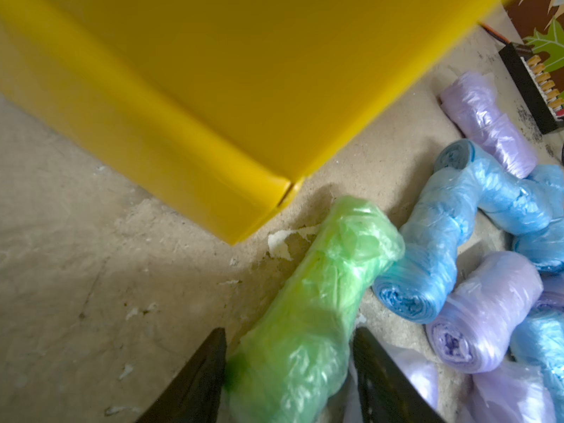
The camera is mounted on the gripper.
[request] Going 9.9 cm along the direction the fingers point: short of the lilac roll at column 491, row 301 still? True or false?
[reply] False.
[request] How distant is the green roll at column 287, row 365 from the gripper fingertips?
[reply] 0.9 cm.
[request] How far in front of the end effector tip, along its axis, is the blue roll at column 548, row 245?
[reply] 10.3 cm.
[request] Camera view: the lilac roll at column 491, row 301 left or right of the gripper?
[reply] Right.
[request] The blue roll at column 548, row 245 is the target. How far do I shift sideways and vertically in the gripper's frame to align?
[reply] 21.6 cm to the right; 2.9 cm down.
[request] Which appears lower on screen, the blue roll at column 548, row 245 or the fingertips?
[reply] The fingertips.
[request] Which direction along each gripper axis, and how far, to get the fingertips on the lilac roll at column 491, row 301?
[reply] 12.3 cm to the right; 2.7 cm down; 4.4 cm forward.
